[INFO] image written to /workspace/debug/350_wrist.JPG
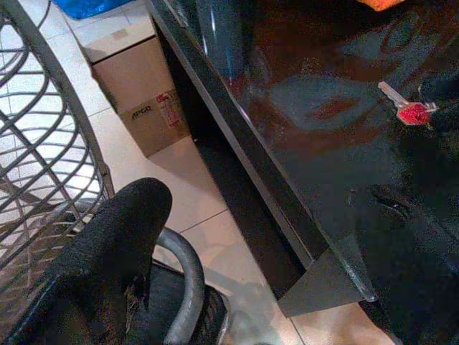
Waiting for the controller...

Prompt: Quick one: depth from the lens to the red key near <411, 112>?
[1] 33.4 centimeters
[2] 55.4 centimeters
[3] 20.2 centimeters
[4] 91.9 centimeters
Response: [3]

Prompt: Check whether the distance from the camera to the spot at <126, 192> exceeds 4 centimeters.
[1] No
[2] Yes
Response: [2]

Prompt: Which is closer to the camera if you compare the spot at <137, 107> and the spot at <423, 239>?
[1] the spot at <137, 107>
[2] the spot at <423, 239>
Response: [2]

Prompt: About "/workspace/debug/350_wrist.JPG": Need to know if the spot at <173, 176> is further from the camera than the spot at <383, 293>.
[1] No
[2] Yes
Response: [2]

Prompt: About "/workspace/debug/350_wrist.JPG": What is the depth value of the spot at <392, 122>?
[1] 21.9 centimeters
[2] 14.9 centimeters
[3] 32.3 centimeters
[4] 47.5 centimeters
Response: [1]

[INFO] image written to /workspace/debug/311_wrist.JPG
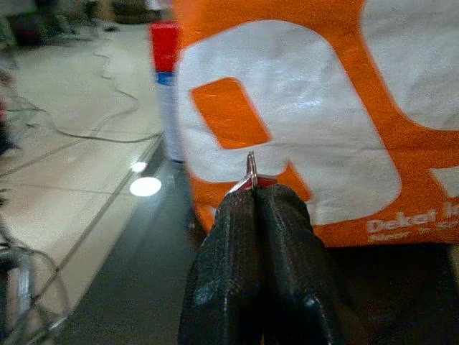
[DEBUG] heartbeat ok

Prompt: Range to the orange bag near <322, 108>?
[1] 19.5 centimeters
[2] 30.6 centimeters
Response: [1]

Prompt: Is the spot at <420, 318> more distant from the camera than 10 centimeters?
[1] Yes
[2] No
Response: [1]

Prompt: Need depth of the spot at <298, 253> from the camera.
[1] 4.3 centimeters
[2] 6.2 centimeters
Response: [2]

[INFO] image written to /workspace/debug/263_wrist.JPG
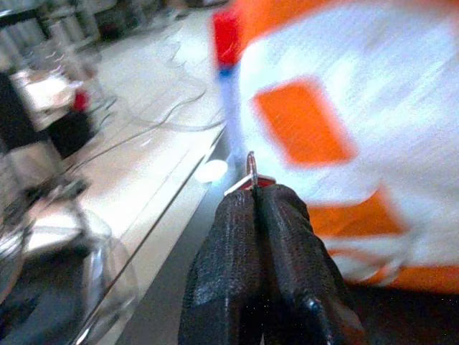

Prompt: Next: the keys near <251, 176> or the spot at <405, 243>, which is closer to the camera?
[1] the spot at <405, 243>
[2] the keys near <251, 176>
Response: [2]

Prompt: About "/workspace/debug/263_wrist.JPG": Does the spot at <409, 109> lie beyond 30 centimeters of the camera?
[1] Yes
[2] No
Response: [2]

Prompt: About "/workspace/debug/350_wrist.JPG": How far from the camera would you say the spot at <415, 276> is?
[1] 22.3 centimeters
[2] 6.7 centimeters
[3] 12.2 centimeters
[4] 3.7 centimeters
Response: [2]

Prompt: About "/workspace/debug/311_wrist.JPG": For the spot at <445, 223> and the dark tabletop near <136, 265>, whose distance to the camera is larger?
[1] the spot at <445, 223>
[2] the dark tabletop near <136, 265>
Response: [2]

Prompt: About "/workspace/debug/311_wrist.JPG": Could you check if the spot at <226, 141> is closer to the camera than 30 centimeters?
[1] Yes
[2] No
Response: [1]

